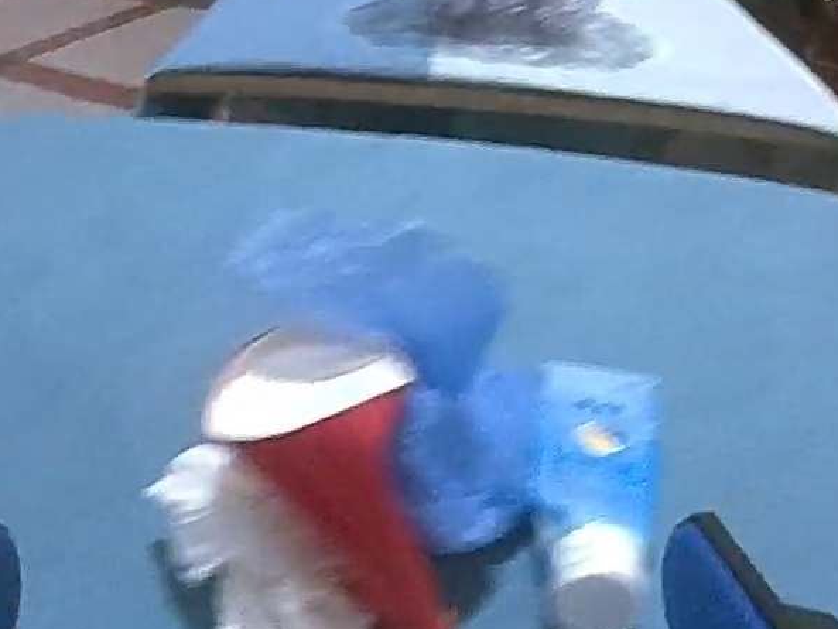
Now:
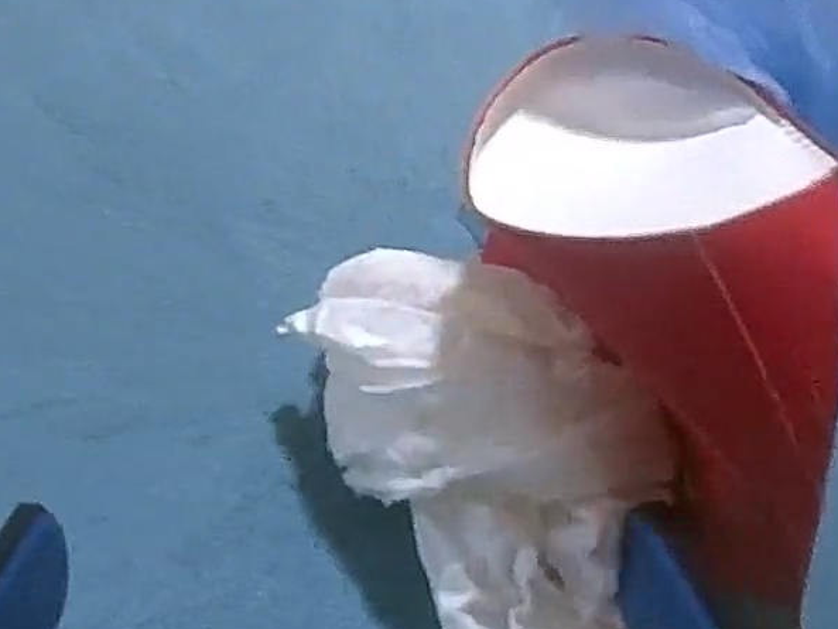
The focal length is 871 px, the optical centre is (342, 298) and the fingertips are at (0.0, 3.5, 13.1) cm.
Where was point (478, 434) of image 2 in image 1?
[227, 550]
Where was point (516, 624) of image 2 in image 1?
out of view
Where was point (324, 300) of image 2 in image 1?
[166, 476]
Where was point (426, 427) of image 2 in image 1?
[201, 541]
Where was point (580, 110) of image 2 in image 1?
[277, 367]
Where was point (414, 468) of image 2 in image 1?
[198, 564]
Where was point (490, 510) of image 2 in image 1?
[236, 581]
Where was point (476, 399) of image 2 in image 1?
[225, 532]
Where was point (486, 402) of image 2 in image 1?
[229, 534]
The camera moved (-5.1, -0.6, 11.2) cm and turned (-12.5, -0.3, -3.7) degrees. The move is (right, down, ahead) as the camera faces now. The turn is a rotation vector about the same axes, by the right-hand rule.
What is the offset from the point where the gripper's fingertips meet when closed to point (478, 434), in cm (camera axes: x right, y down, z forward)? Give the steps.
In image 1: (227, 550)
Lens distortion: small
Without the rotation = (227, 550) rotated by (12.5, 0.3, 3.7) degrees = (226, 346)
Shift in x = 226 - 478 = -252 px
Pixels from centre = 226 - 342 = -116 px
Depth = (focal length * move right - pixels from centre * move ahead) / shift = (871 * (-5.1) - (-116) * 11.2) / (-252) = (-4442.1 - (-1299.2)) / (-252) = -3142.9 / (-252) = 12.5 cm
Right of the camera = (x - centre x) * depth / focal length = (478 - 342) * 12.5 / 871 = 2.0 cm
Down from the camera = (y - centre y) * depth / focal length = (434 - 298) * 12.5 / 871 = 2.0 cm
From the fingertips = (right, down, depth) - fingertips = (2.0, 2.0, 12.5) - (0.0, 3.5, 13.1) = (2.0, -1.5, -0.6) cm
Between the fingers? maybe
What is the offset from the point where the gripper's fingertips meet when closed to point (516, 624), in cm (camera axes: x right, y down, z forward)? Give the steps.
In image 1: out of view, so can't triangulate
Depth by eye: about 11.6 cm
Right of the camera: about 2.5 cm
Down from the camera: about 4.6 cm
From the fingertips = (right, down, depth) - fingertips = (2.5, 4.6, 11.6) - (0.0, 3.5, 13.1) = (2.5, 1.1, -1.5) cm
Between the fingers? maybe
